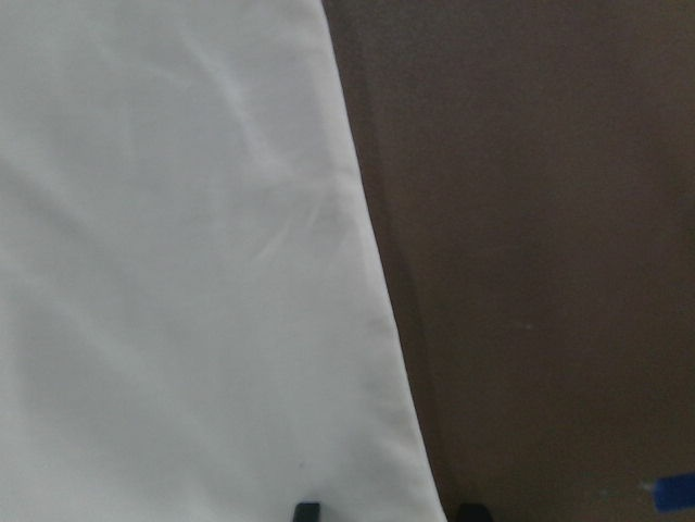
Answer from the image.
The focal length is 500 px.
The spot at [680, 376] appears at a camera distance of 5.6 inches.
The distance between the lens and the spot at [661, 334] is 5.7 inches.
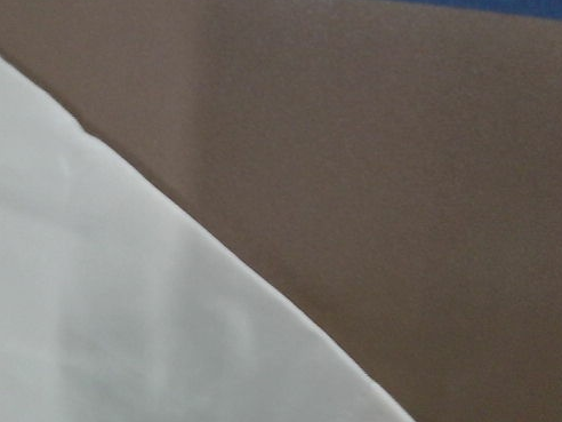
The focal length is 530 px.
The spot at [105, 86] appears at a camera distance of 6.0 inches.
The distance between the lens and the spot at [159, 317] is 5.9 inches.
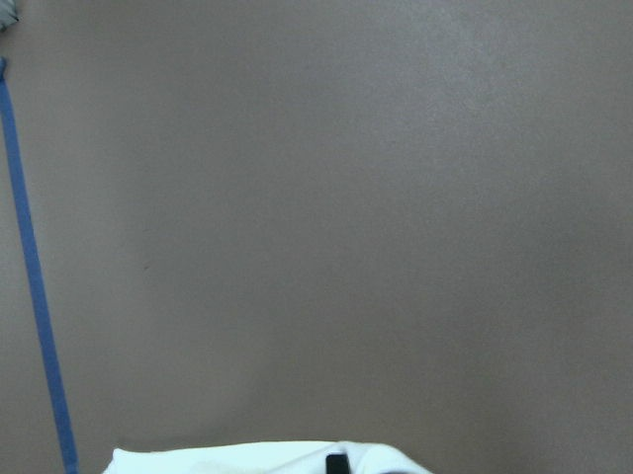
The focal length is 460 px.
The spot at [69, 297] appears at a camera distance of 10.6 inches.
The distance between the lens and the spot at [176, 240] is 10.1 inches.
